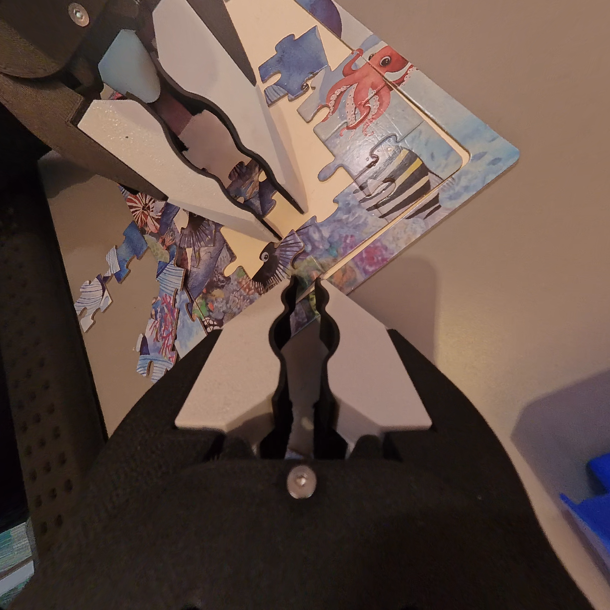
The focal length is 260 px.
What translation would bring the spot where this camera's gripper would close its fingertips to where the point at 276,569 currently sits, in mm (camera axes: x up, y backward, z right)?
(-56, 113, -5)

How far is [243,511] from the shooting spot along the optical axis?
4.5 cm

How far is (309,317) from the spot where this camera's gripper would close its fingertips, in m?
0.02

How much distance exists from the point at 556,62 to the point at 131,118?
19.7cm

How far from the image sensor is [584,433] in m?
0.11

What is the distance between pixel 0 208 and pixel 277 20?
0.34 meters

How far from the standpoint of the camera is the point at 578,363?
11.1 centimetres

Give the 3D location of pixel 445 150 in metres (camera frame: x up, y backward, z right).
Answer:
(0.082, -0.136, 0.075)

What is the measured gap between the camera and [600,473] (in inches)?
3.81

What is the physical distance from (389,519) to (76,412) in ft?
0.91

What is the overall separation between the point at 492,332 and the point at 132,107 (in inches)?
7.57

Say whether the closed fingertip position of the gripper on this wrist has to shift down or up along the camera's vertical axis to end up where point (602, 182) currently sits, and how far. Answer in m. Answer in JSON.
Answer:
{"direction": "up", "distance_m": 0.039}

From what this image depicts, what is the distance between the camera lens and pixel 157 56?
0.350 feet

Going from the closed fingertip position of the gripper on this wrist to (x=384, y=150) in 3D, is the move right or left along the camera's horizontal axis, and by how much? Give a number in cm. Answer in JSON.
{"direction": "right", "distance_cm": 4.6}

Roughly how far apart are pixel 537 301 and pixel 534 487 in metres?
0.08

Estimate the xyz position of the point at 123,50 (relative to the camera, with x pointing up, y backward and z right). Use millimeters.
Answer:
(113, -114, -81)

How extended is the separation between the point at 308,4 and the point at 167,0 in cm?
12.6

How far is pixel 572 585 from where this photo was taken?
0.04m

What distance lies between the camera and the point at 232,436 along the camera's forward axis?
0.204 ft

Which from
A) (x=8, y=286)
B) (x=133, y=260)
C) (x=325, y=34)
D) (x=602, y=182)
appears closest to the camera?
(x=602, y=182)

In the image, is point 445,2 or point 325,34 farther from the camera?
point 325,34

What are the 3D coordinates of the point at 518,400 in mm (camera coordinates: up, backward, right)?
(-44, -117, 98)

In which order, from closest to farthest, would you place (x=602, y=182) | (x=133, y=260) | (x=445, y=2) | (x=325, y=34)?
(x=602, y=182) < (x=445, y=2) < (x=325, y=34) < (x=133, y=260)

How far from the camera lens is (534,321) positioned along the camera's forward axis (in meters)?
0.12

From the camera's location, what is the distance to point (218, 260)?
18.9 cm

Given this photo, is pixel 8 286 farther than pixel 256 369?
Yes
